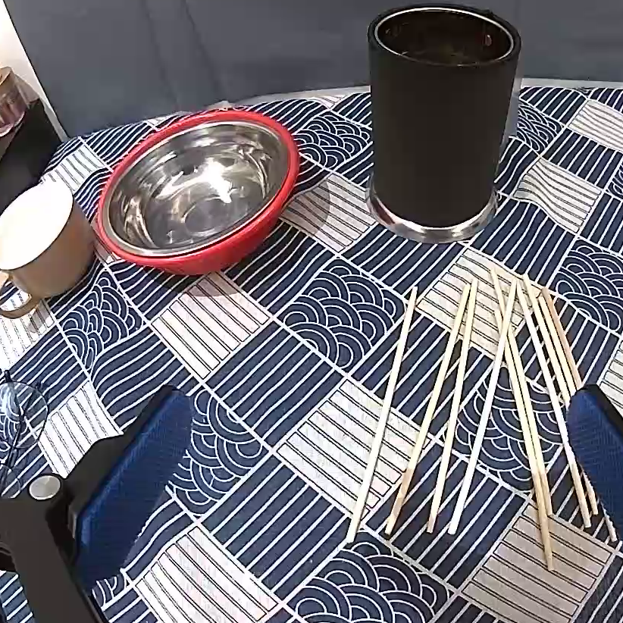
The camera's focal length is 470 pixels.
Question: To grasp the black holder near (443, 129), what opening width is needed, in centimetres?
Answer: 10.2 cm wide.

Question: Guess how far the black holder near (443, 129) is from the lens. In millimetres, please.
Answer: Maybe 307 mm.

